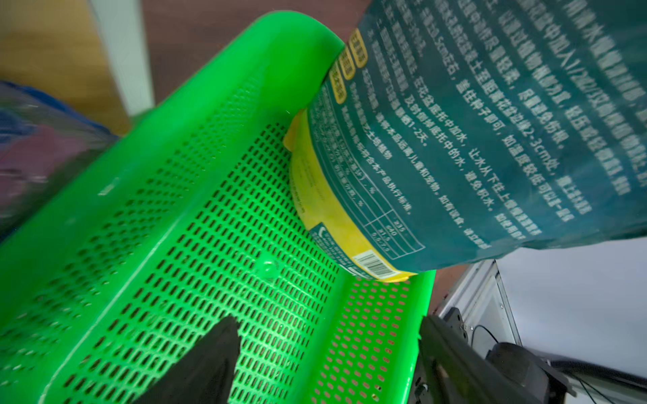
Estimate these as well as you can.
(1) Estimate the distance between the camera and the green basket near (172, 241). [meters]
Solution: Approx. 0.195 meters.
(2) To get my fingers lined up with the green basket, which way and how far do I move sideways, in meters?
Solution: Left by 0.133 meters.
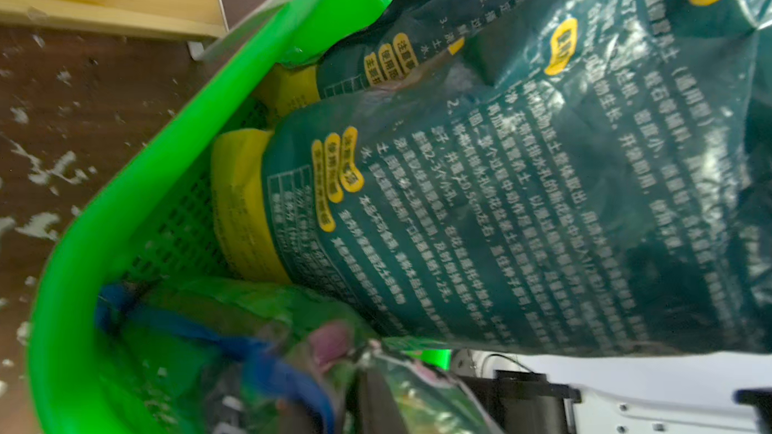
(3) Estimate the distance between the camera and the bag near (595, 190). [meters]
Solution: Approx. 0.133 meters.
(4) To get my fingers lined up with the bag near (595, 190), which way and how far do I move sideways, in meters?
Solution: Right by 0.094 meters.
